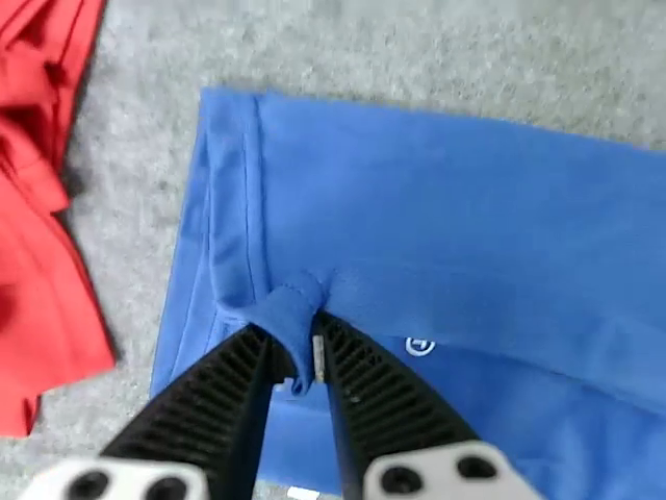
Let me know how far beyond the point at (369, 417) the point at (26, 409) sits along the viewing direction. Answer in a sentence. The front-to-back separation from the point at (369, 417) back to the point at (26, 409) is 11.5 cm.
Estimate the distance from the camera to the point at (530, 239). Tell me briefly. The depth of the point at (530, 239) is 16.6 cm.
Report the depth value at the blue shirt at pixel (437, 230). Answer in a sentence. The distance between the lens and the blue shirt at pixel (437, 230) is 16.5 cm.
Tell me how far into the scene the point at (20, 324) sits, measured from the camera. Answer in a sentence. In camera coordinates, the point at (20, 324) has a depth of 19.0 cm.
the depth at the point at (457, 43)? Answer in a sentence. The z-distance from the camera to the point at (457, 43) is 16.8 cm.
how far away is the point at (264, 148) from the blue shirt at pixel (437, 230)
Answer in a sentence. Between the blue shirt at pixel (437, 230) and the point at (264, 148), the distance is 6.6 cm.
